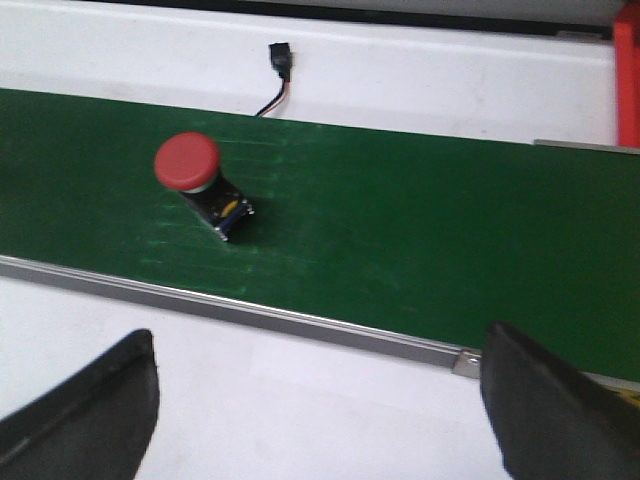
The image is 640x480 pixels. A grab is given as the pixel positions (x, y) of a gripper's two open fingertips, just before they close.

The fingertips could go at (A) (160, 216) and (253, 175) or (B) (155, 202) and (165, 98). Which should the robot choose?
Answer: A

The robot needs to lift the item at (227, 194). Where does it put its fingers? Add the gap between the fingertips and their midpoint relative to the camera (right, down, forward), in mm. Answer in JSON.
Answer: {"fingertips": [[160, 210], [243, 157]], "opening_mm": 58, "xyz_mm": [-68, -27, 294]}

